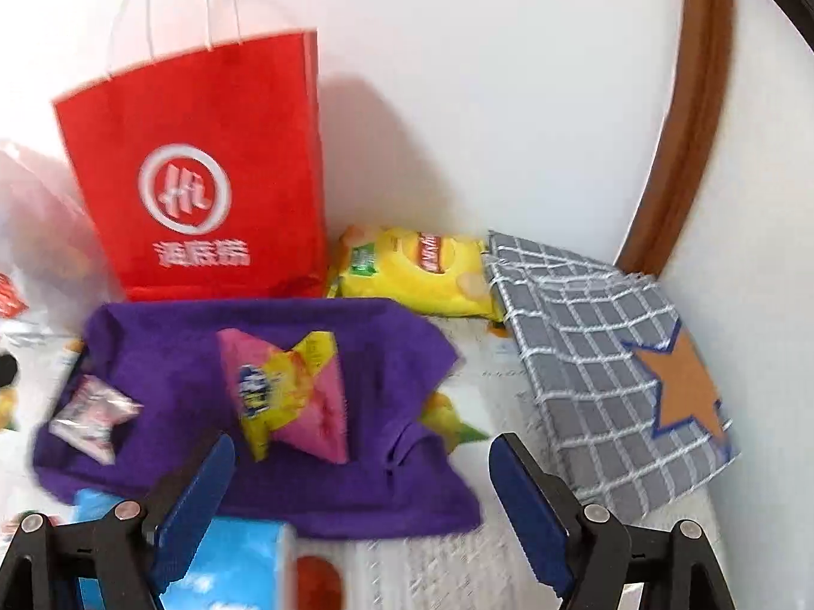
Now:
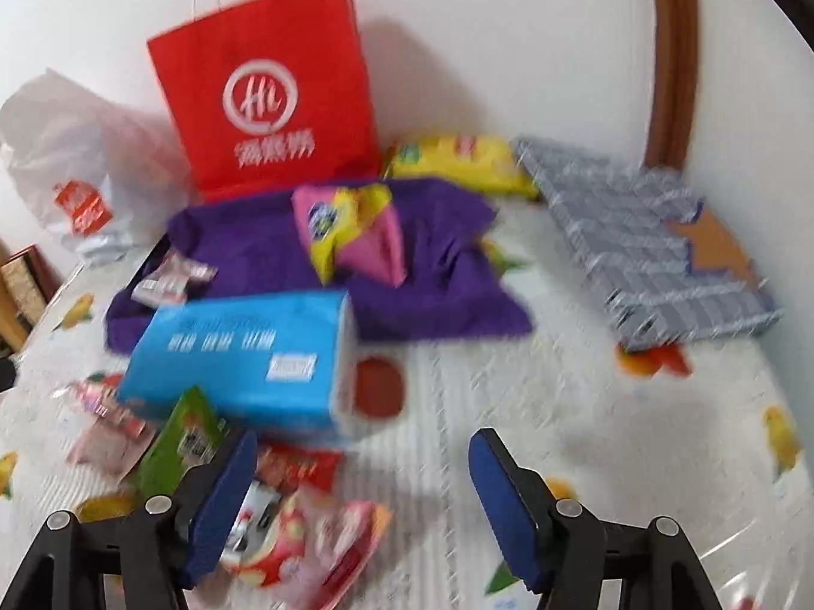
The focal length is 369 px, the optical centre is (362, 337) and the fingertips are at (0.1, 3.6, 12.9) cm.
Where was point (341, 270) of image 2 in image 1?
[277, 446]
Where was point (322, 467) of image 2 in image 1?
out of view
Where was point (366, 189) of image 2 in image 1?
[306, 343]
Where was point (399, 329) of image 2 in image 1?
[339, 533]
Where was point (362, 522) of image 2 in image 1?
out of view
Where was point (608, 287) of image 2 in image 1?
[569, 477]
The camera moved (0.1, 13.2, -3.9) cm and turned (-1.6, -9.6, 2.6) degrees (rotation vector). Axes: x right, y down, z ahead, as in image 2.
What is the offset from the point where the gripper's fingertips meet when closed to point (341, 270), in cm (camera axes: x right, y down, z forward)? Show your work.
Same point in image 1: (277, 446)
Lens distortion: small
Without the rotation = (277, 446) rotated by (1.6, 9.6, -2.6) degrees = (345, 435)
Shift in y = 435 - 270 = 165 px
Pixels from centre = 435 - 337 = 98 px
Depth = (focal length * move down - pixels from centre * move ahead) / shift = (369 * 13.2 - 98 * (-3.9)) / 165 = (4870.8 - (-382.2)) / 165 = 5253 / 165 = 31.8 cm
Right of the camera = (x - centre x) * depth / focal length = (341 - 362) * 31.8 / 369 = -1.8 cm
Down from the camera = (y - centre y) * depth / focal length = (270 - 337) * 31.8 / 369 = -5.8 cm
Offset = (right, down, depth) - fingertips = (-1.8, -5.8, 31.8) - (0.1, 3.6, 12.9) = (-1.9, -9.4, 18.9) cm
Between the fingers? no
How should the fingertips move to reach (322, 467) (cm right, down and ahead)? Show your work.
Same point in image 1: out of view, so can't triangulate
Depth by eye ≈ 20.3 cm
Right of the camera ≈ -2.3 cm
Down from the camera ≈ 7.5 cm
Offset = (right, down, depth) - fingertips = (-2.3, 7.5, 20.3) - (0.1, 3.6, 12.9) = (-2.4, 3.9, 7.4) cm
Between the fingers? no
